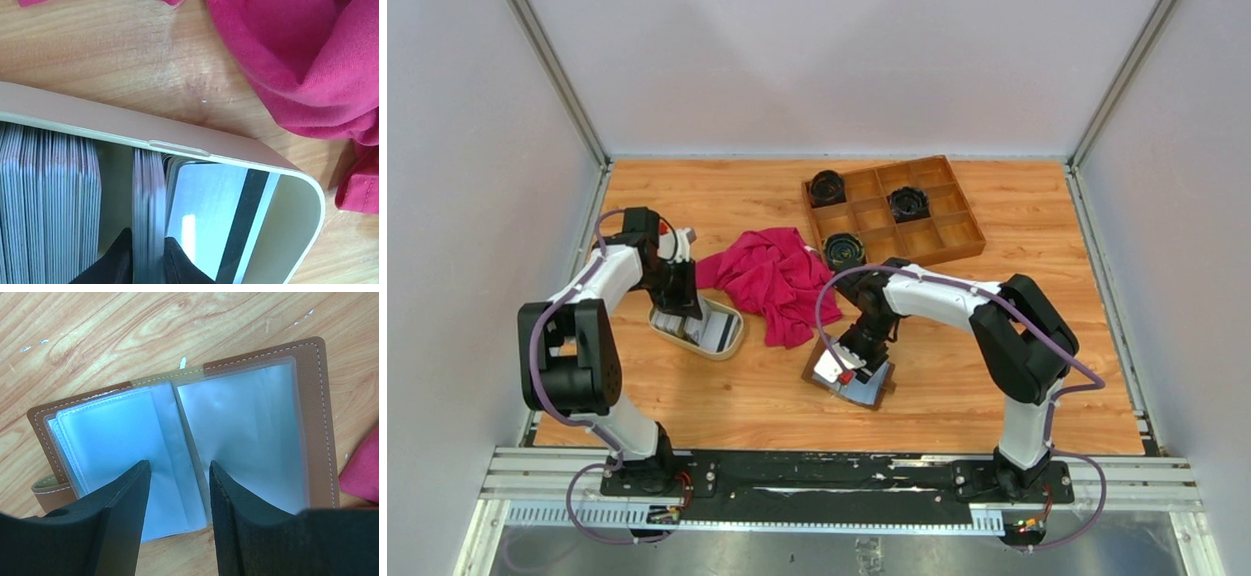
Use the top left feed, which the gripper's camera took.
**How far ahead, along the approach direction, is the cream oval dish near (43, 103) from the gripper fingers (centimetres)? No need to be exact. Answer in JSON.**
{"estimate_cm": 2}

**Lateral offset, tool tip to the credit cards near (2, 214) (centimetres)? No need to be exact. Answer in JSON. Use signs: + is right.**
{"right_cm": -4}

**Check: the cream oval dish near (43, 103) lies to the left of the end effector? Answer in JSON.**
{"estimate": true}

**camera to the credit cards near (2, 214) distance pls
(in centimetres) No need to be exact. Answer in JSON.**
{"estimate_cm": 10}

